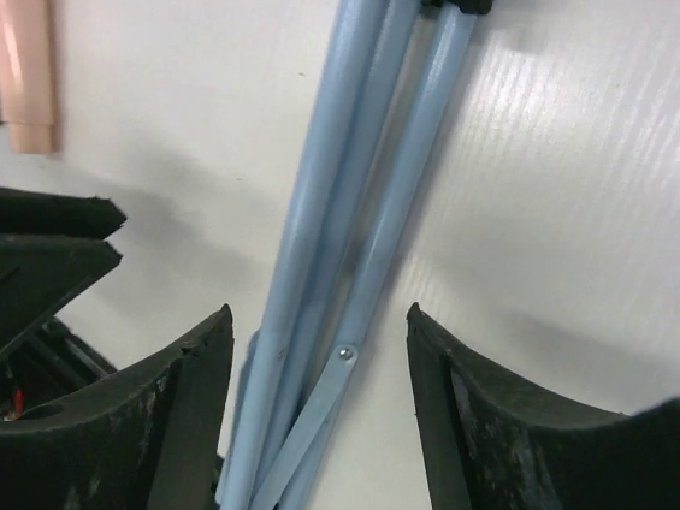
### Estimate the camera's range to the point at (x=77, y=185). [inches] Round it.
In camera coordinates, the point at (x=77, y=185) has a depth of 13 inches.

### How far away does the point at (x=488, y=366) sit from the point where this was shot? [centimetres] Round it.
Seen from the camera, the point at (x=488, y=366) lies at a depth of 10 centimetres.

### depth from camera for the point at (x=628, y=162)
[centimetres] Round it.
The point at (x=628, y=162) appears at a camera distance of 16 centimetres.

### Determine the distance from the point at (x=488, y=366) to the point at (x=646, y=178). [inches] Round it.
Between the point at (x=488, y=366) and the point at (x=646, y=178), the distance is 4 inches.

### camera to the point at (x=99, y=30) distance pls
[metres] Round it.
The camera is separated from the point at (x=99, y=30) by 0.29 metres.

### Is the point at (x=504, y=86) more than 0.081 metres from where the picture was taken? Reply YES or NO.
YES.

